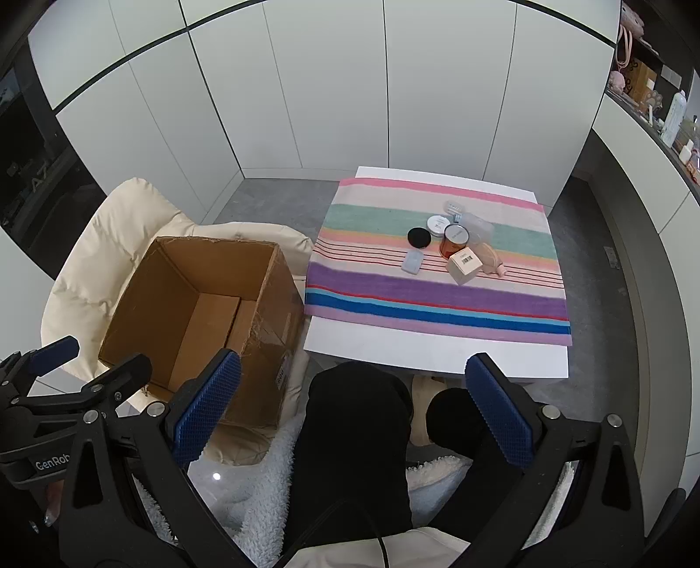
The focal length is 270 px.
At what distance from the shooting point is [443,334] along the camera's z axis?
0.48 m

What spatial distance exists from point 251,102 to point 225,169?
434mm

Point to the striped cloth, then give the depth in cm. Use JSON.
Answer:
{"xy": [438, 297], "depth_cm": 51.7}

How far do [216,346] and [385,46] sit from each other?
1110mm

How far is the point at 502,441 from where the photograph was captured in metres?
0.07

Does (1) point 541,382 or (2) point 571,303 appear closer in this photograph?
(1) point 541,382

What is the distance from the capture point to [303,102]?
1.02m

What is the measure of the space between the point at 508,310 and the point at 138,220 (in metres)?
0.87

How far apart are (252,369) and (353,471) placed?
0.19 m

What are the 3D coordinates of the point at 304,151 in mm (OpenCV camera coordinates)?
(-244, -640, 1274)

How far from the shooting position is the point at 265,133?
1.21 meters

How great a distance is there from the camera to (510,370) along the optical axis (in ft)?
1.39

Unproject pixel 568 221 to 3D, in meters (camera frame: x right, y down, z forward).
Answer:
(1.243, -0.313, 1.156)

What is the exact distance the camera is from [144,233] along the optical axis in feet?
1.69

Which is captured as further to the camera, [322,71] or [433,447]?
[322,71]

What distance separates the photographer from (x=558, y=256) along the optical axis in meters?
1.05

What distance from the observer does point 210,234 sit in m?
0.58

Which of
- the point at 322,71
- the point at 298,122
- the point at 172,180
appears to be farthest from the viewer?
the point at 298,122
